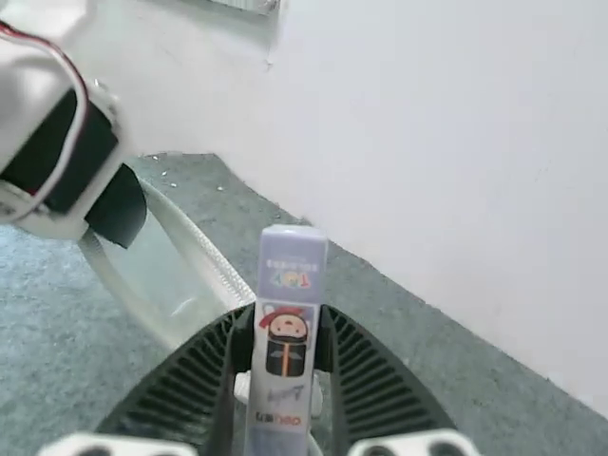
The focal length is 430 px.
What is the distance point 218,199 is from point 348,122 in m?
0.185

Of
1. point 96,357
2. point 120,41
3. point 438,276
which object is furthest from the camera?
point 120,41

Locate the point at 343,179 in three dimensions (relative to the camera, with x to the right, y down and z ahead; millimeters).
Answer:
(38, -61, 522)

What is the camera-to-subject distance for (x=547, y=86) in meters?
0.359

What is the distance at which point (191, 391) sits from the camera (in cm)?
8.9

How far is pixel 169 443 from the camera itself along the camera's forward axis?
0.073m

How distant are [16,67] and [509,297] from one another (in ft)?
1.381

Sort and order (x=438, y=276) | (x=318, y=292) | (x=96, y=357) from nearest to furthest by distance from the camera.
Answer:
(x=318, y=292), (x=96, y=357), (x=438, y=276)

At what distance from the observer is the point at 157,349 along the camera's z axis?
0.329 meters

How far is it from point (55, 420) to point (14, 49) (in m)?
0.243

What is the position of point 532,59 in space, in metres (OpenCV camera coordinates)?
(0.185, -0.143, 0.362)

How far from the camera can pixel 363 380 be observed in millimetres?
94

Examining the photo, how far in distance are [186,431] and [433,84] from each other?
41.3 cm

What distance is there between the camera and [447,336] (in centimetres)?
40.4

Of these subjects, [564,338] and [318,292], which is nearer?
[318,292]

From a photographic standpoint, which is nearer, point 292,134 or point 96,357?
point 96,357

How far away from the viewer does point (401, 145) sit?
1.517 ft

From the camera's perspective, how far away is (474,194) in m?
0.423

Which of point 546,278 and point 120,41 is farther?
point 120,41

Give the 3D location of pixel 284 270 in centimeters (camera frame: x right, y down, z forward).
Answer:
(-0.8, 1.1, 11.4)

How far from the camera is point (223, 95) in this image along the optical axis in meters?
0.644

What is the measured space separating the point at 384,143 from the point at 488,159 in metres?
0.115

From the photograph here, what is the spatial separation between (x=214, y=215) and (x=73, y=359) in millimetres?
228
